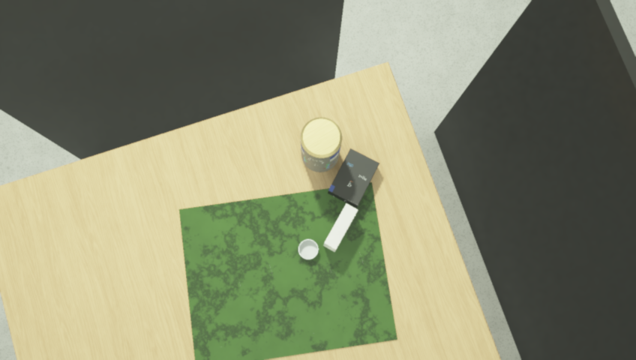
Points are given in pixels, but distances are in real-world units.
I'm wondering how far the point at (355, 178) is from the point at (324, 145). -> 112 mm
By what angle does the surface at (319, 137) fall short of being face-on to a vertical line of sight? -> 0 deg
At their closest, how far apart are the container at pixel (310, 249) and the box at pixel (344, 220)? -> 10 mm
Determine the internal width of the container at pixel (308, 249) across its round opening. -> 31 mm
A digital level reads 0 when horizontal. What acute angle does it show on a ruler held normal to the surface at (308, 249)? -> 90 deg
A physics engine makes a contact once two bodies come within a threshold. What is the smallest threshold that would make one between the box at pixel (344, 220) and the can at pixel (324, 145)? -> 71 mm
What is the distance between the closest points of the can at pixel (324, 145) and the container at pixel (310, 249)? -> 119 mm
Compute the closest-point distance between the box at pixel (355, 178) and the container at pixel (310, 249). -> 85 mm
